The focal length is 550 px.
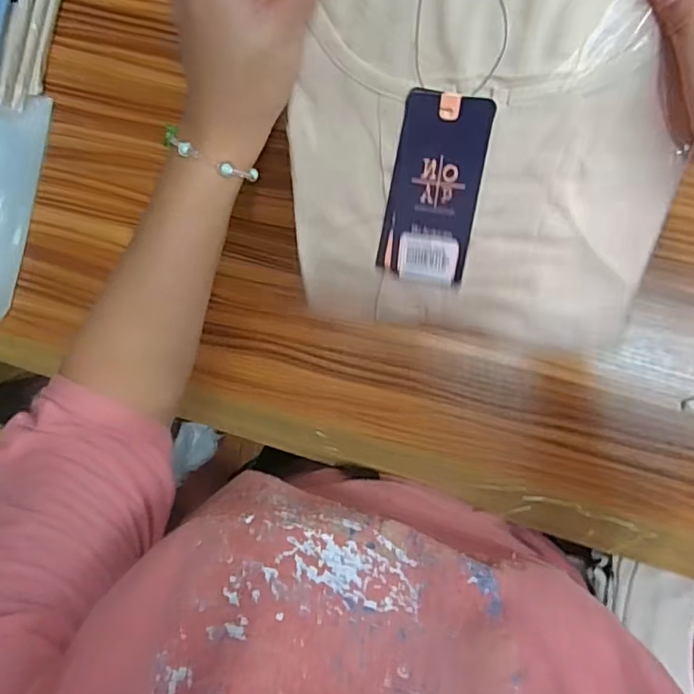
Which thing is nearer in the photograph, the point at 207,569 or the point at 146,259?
the point at 207,569

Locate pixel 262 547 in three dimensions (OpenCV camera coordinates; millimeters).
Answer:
(-40, 91, 264)

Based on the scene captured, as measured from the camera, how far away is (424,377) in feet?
1.714

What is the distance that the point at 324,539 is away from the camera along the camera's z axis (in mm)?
286

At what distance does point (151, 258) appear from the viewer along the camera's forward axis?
1.000 ft

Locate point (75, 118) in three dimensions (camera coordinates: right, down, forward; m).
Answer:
(-0.283, -0.237, 0.536)

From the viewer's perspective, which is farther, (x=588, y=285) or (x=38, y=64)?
(x=38, y=64)

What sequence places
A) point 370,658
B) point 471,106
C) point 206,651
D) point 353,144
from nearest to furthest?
point 206,651 → point 370,658 → point 471,106 → point 353,144

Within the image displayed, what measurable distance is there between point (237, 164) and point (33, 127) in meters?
0.374

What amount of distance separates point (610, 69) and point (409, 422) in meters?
0.339

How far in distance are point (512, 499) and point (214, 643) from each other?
35.4cm

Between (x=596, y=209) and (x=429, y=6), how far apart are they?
0.137m

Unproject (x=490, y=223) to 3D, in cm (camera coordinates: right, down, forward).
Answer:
(8.1, -7.1, 31.3)

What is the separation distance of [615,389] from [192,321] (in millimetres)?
376

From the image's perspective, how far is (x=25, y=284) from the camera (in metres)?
0.547

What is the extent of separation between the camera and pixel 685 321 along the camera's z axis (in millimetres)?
490

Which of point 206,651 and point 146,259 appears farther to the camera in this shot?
point 146,259

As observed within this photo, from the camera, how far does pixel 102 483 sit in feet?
0.981

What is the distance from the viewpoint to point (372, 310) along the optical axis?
1.272ft

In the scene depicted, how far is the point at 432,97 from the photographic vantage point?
272mm

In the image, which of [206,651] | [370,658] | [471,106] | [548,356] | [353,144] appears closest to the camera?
[206,651]

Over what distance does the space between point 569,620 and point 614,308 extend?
0.570 feet

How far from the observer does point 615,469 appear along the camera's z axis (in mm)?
511
